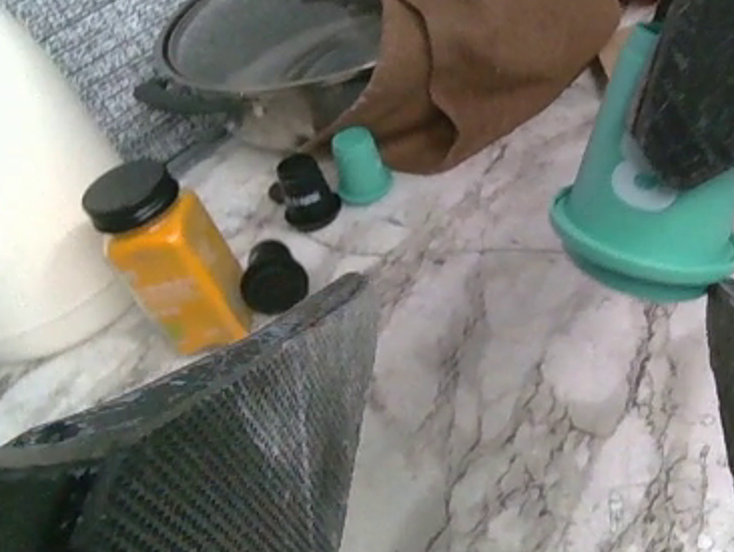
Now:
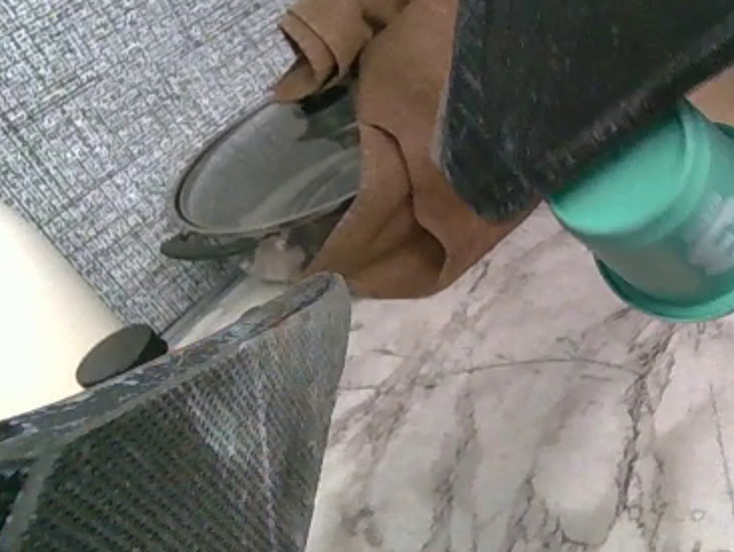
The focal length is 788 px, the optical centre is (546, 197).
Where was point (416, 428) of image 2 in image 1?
[422, 301]
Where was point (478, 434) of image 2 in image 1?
[487, 315]
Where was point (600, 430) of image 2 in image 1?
[614, 326]
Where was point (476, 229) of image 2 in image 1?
[489, 111]
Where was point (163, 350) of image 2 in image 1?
[174, 189]
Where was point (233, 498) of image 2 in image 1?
on the gripper
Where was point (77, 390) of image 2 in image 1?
[74, 218]
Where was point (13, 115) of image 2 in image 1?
out of view
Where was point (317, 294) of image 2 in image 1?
on the gripper
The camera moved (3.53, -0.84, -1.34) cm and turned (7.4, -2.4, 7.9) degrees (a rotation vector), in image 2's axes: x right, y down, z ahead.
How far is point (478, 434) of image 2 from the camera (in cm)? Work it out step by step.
Same point in image 1: (487, 315)
Lens distortion: small
Corrected for the turn = (487, 315) rotated by (-7.4, 2.4, -7.9) degrees = (543, 426)
Parallax in x = 543 − 478 = 65 px
Pixels from centre = 543 − 546 = -3 px
Depth = (focal length × move right − pixels from centre × move ahead) ÷ parallax = (788 × 3.53 − (-3) × (-1.34)) ÷ 65 = (2781.64 − 4.02) ÷ 65 = 2777.62 ÷ 65 = 42.7 cm
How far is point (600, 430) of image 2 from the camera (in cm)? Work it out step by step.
Same point in image 1: (614, 326)
Lens distortion: small
Corrected for the turn = (614, 326) rotated by (-7.4, 2.4, -7.9) degrees = (675, 421)
Parallax in x = 675 − 600 = 75 px
Pixels from centre = 675 − 546 = 129 px
Depth = (focal length × move right − pixels from centre × move ahead) ÷ parallax = (788 × 3.53 − 129 × (-1.34)) ÷ 75 = (2781.64 − (-172.86)) ÷ 75 = 2954.5 ÷ 75 = 39.4 cm
